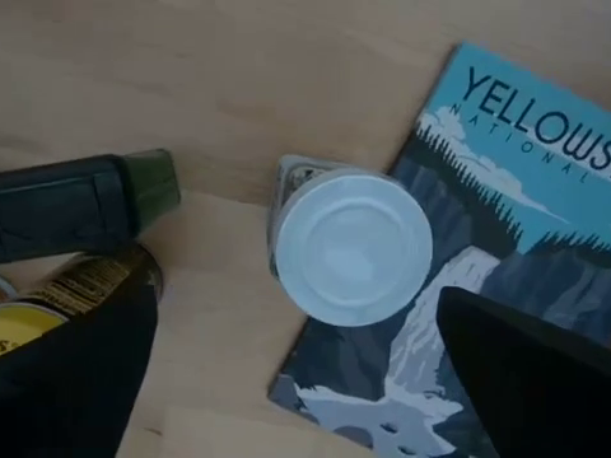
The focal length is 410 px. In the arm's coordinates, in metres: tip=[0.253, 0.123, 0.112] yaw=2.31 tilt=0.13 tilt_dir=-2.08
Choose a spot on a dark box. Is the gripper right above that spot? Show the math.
Dark box: at (65, 202)
Spot straight below the gripper: (295, 288)
Error right in the image ≈ -0.077 m
Error up in the image ≈ 0.020 m
Image right, in the arm's axes = (cos(yaw), sin(yaw)) = (cos(2.31), sin(2.31)) = (-0.674, 0.739)
Image up, in the arm's axes = (-sin(yaw), cos(yaw)) = (-0.739, -0.674)
Move = error right × image right + error up × image up = -0.077 × (-0.674, 0.739) + 0.020 × (-0.739, -0.674) = (0.037, -0.070) m
Goal = tip + move = (0.253, 0.123) + (0.037, -0.070) = (0.290, 0.053) m
Length of the move = √(0.037² + (-0.070)²) = 0.079 m
Lined up (within 0.02 m)? 0.079 ≥ 0.02, so no
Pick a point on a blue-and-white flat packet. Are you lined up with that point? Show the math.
Blue-and-white flat packet: at (511, 191)
Spot straight below the gripper: (295, 288)
Error right in the image ≈ 0.121 m
Error up in the image ≈ 0.013 m
Image right, in the arm's axes = (cos(yaw), sin(yaw)) = (cos(2.31), sin(2.31)) = (-0.674, 0.739)
Image up, in the arm's axes = (-sin(yaw), cos(yaw)) = (-0.739, -0.674)
Move = error right × image right + error up × image up = 0.121 × (-0.674, 0.739) + 0.013 × (-0.739, -0.674) = (-0.091, 0.081) m
Goal = tip + move = (0.253, 0.123) + (-0.091, 0.081) = (0.162, 0.204) m
Length of the move = √((-0.091)² + 0.081²) = 0.122 m
Lined up (within 0.02 m)? 0.122 ≥ 0.02, so no
